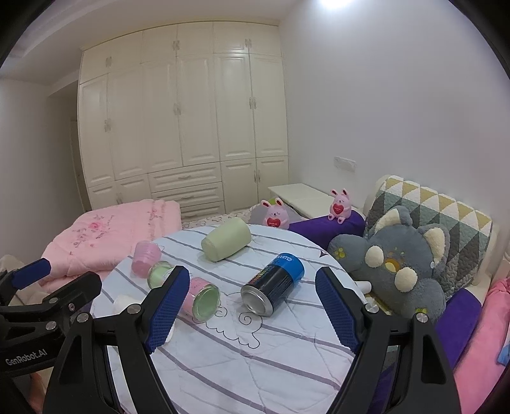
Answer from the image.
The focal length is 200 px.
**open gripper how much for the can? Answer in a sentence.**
A grasp on the can requires a jaw opening of about 0.056 m.

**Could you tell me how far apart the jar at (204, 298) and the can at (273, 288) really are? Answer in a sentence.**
The actual distance between the jar and the can is close to 0.105 m.

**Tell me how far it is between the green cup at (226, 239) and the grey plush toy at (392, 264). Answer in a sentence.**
The segment joining the green cup and the grey plush toy has a length of 0.626 m.

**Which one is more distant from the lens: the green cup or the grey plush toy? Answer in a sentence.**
As for the green cup and the grey plush toy, the farther away is the grey plush toy.

